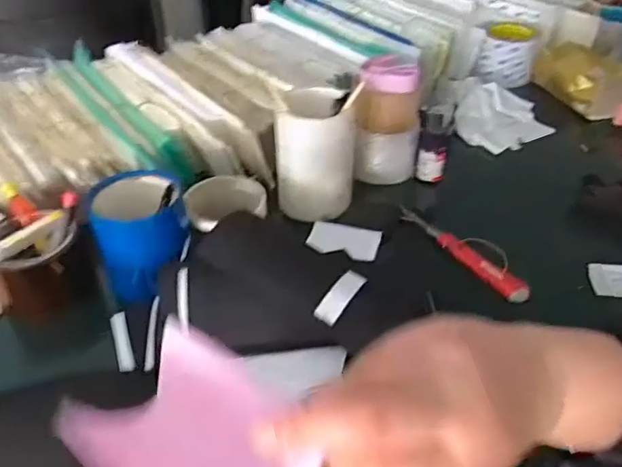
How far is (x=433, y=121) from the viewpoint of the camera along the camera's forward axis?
635mm

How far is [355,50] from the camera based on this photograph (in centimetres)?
81.8

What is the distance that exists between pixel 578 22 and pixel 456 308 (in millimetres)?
570

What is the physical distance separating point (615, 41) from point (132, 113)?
0.769m

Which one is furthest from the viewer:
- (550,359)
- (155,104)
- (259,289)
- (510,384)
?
(155,104)

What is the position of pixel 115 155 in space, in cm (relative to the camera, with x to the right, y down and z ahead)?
(-22.8, -9.1, 61.7)

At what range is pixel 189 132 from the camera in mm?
632

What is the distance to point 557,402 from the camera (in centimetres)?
26.3

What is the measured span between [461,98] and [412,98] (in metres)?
0.196

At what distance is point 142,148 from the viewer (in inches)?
24.65

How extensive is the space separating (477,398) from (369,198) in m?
0.532

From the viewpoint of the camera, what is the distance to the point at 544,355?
0.269 meters

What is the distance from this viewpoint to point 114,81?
0.730 m

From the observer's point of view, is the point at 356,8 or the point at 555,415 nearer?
the point at 555,415

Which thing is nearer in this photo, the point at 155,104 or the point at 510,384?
the point at 510,384

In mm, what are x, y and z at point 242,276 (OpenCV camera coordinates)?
(-63, 40, 487)

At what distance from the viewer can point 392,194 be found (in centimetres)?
70.3

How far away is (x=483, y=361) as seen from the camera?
23.4 centimetres

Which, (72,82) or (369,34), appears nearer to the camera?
(72,82)

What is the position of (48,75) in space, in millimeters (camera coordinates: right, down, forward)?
(-365, -219, 737)

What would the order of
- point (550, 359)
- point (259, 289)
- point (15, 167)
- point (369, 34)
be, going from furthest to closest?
point (369, 34) → point (15, 167) → point (259, 289) → point (550, 359)

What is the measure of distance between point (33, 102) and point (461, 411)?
2.223 feet

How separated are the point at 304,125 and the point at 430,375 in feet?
1.279
